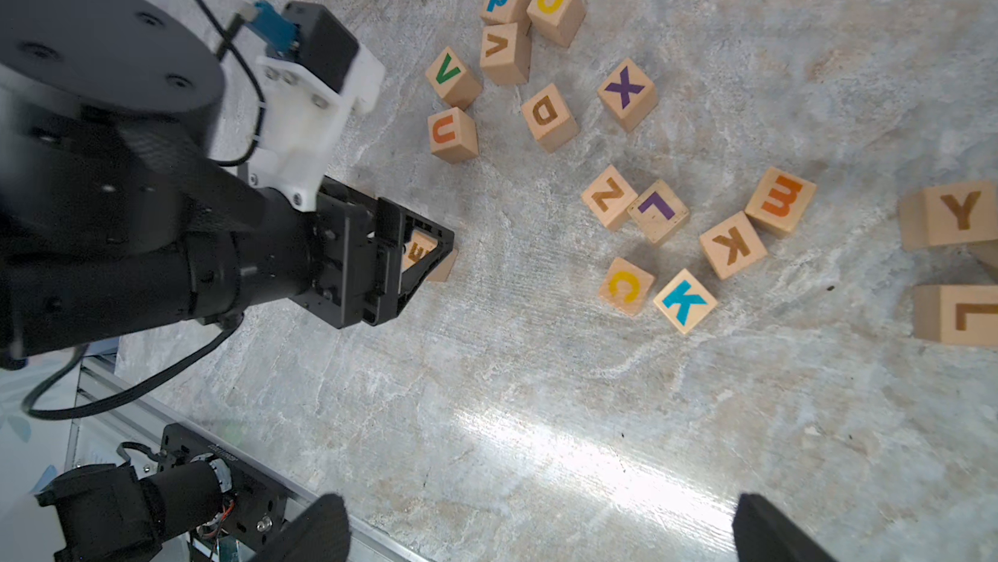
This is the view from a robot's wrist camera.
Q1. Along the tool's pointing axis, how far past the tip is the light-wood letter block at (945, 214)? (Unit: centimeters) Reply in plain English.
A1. Depth-wise, along the approach, the light-wood letter block at (945, 214) lies in front of the fingers by 14.9 cm.

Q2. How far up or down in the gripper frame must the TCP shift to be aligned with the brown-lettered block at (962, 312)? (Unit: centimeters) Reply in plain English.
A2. The up/down offset of the brown-lettered block at (962, 312) from the tool axis, in the end effector's frame, is 2.1 cm down.

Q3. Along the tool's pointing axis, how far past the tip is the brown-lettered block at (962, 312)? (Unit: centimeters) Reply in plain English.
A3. Depth-wise, along the approach, the brown-lettered block at (962, 312) lies in front of the fingers by 12.5 cm.

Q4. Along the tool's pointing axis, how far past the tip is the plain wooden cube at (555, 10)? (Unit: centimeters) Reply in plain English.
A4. Depth-wise, along the approach, the plain wooden cube at (555, 10) lies in front of the fingers by 28.8 cm.

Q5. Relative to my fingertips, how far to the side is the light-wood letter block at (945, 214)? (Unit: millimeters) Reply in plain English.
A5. I need to move sideways to line up with the light-wood letter block at (945, 214), and the move is 212 mm right.

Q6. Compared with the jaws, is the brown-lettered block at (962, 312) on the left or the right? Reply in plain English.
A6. Aligning the TCP with the brown-lettered block at (962, 312) requires a shift to the right.

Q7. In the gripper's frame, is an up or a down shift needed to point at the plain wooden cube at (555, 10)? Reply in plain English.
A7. To aim directly at the plain wooden cube at (555, 10), the end effector must shift, in its own frame, up.

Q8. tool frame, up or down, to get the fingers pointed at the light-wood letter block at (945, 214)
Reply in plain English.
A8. For pointing at the light-wood letter block at (945, 214), the required vertical shift in the gripper's own frame is up.

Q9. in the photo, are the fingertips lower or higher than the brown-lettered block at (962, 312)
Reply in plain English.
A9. In the photo, the fingertips appear lower than the brown-lettered block at (962, 312).

